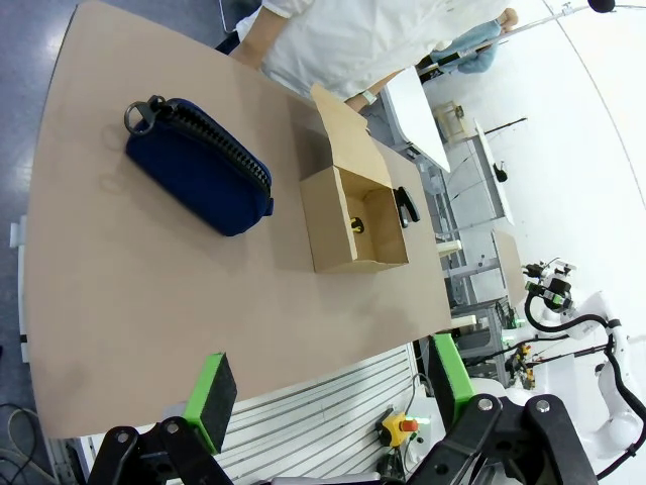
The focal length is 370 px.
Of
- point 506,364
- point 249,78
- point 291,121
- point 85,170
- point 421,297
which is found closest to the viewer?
point 85,170

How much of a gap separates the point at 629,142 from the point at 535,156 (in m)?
1.224

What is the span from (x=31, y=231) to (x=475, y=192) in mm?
4188

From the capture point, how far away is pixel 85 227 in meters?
0.355

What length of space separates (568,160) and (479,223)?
52.43 inches

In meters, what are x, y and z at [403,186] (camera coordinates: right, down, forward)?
(0.257, -0.197, 1.150)

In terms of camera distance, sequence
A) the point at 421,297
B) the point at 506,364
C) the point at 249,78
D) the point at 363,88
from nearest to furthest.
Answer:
the point at 249,78
the point at 363,88
the point at 421,297
the point at 506,364

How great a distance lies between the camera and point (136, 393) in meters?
0.354

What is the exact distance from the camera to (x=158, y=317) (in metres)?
0.406

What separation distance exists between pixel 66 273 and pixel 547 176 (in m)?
4.409

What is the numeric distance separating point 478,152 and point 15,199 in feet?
13.031

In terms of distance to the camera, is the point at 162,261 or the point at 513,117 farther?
the point at 513,117

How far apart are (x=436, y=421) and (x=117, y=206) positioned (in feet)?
3.307

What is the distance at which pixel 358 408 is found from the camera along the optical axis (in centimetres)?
88.7

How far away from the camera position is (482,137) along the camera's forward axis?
3.260 m

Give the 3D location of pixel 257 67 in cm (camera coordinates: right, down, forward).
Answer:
(-15.2, -41.7, 76.9)

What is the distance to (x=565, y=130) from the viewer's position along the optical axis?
3.434 metres

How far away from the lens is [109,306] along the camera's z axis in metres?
0.358

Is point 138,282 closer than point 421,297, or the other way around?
point 138,282

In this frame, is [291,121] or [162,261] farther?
[291,121]

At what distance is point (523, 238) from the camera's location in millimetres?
3782

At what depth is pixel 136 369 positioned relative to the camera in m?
0.363

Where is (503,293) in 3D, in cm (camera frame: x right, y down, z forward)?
(204.0, 51.8, 380.2)
